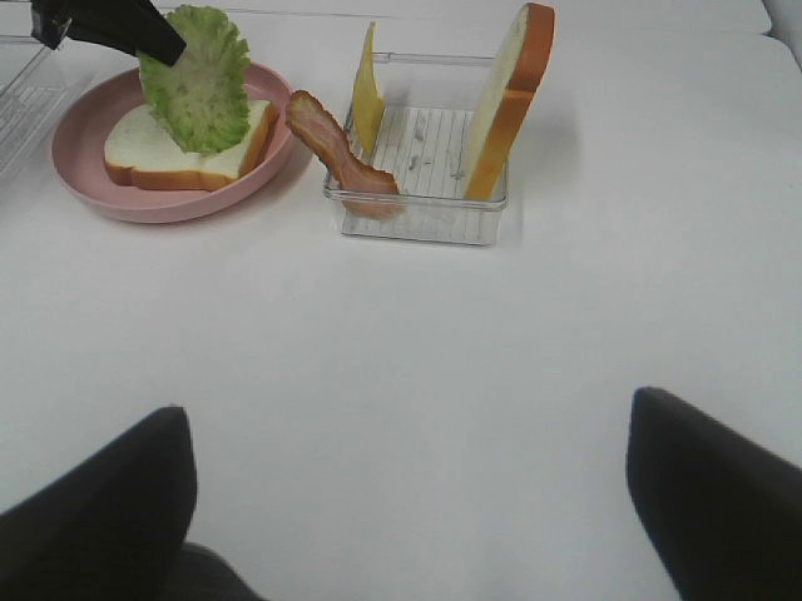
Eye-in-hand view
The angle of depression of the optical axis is 52 deg.
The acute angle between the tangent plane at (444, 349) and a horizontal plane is 0 deg.
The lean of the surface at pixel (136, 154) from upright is 89 deg.
